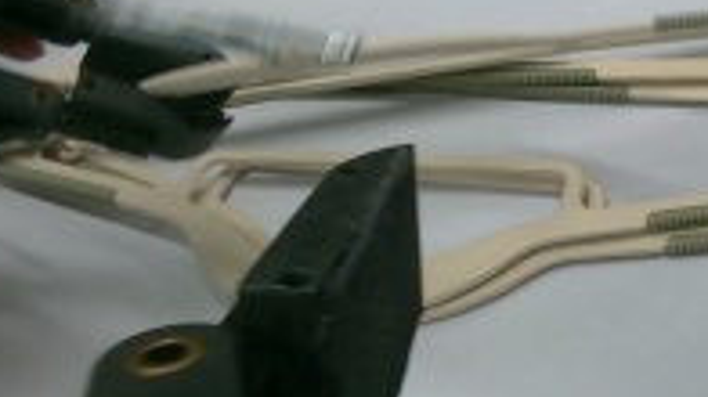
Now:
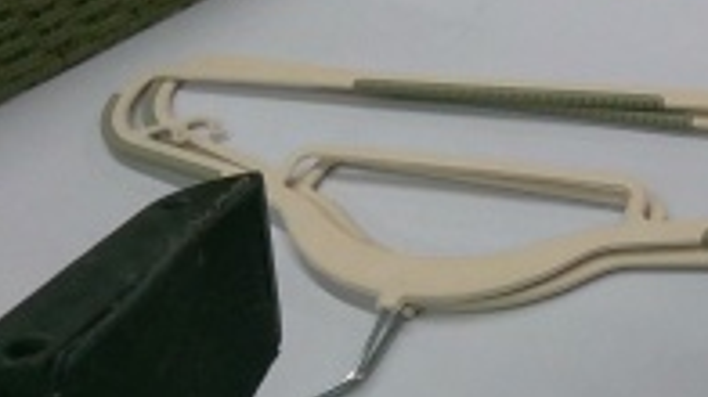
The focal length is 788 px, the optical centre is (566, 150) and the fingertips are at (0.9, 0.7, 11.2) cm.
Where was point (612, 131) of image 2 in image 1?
[545, 109]
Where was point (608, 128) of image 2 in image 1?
[541, 105]
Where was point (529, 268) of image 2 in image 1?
[464, 273]
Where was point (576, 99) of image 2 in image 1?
[502, 78]
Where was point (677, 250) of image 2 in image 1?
[621, 239]
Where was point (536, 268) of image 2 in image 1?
[472, 272]
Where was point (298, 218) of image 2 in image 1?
[203, 233]
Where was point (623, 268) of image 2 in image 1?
[564, 263]
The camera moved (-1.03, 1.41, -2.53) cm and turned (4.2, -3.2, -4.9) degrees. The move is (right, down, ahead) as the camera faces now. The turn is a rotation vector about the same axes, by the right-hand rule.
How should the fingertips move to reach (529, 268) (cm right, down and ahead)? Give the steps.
In image 1: (464, 273)
Lens distortion: small
Without the rotation = (464, 273) rotated by (-4.2, 3.2, 4.9) degrees = (495, 325)
Shift in y = 325 - 268 = 57 px
Pixels from centre = 325 - 150 = 175 px
Depth = (focal length · move down - pixels from centre · move ahead) / shift = (788 · 1.41 - 175 · (-2.53)) / 57 = (1111.08 - (-442.75)) / 57 = 1553.83 / 57 = 27.3 cm
Right of the camera = (x - centre x) · depth / focal length = (529 - 566) · 27.3 / 788 = -1.3 cm
Down from the camera = (y - centre y) · depth / focal length = (268 - 150) · 27.3 / 788 = 4.1 cm
From the fingertips = (right, down, depth) - fingertips = (-1.3, 4.1, 27.3) - (0.9, 0.7, 11.2) = (-2.2, 3.4, 16.1) cm
Between the fingers? no
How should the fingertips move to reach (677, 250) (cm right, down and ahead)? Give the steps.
In image 1: (621, 239)
Lens distortion: small
Without the rotation = (621, 239) rotated by (-4.2, 3.2, 4.9) degrees = (656, 305)
Shift in y = 305 - 250 = 55 px
Pixels from centre = 305 - 150 = 155 px
Depth = (focal length · move down - pixels from centre · move ahead) / shift = (788 · 1.41 - 155 · (-2.53)) / 55 = (1111.08 - (-392.15)) / 55 = 1503.23 / 55 = 27.3 cm
Right of the camera = (x - centre x) · depth / focal length = (677 - 566) · 27.3 / 788 = 3.8 cm
Down from the camera = (y - centre y) · depth / focal length = (250 - 150) · 27.3 / 788 = 3.5 cm
From the fingertips = (right, down, depth) - fingertips = (3.8, 3.5, 27.3) - (0.9, 0.7, 11.2) = (2.9, 2.8, 16.1) cm
Between the fingers? no
